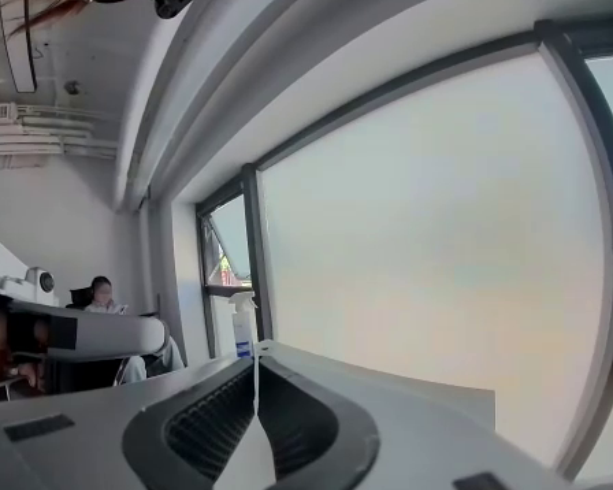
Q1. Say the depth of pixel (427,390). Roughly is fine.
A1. About 0.43 metres from the camera.

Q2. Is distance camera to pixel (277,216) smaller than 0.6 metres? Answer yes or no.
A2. no

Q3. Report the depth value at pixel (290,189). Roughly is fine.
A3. Looks like 1.19 metres.

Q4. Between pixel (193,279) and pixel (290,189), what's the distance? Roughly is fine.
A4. Just about 1.31 metres.

